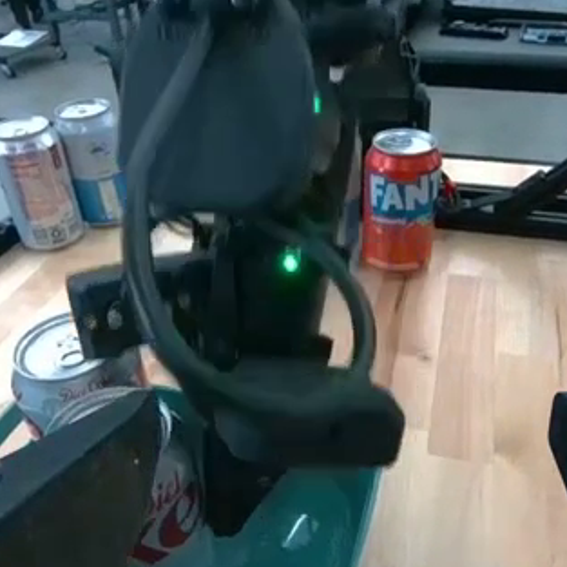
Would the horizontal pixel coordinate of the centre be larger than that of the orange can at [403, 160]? no
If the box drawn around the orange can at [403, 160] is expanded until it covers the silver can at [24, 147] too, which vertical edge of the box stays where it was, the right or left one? right
